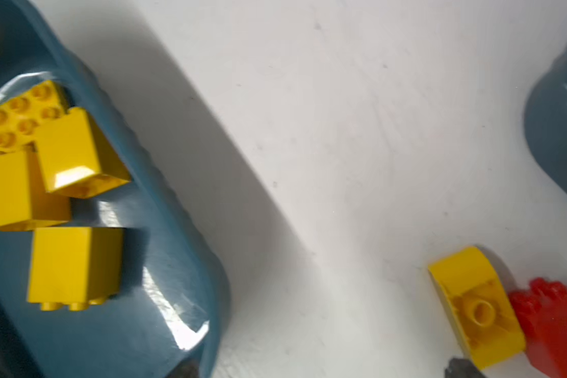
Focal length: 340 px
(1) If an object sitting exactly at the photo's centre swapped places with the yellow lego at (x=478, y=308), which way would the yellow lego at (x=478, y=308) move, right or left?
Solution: left
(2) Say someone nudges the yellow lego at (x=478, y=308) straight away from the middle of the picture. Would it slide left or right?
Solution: right
